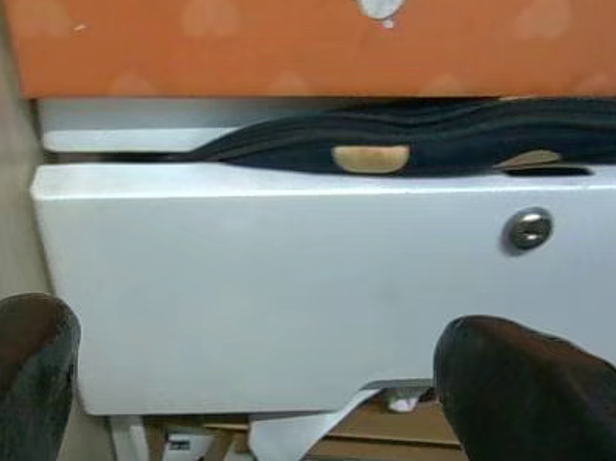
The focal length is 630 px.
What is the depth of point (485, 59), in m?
0.246
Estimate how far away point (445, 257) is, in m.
0.292
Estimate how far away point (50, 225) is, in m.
0.277
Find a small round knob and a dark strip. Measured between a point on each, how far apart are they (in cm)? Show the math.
Small round knob: pixel (529, 228), depth ≈ 28.0 cm
Dark strip: pixel (453, 134), depth ≈ 25.7 cm
Gap across the image ≈ 5.6 cm
Depth gap = 28.0 - 25.7 = 2.3 cm
Total distance = sqrt(gap across the image^2 + depth gap^2) = sqrt(5.6^2 + 2.3^2) = 6.1 cm
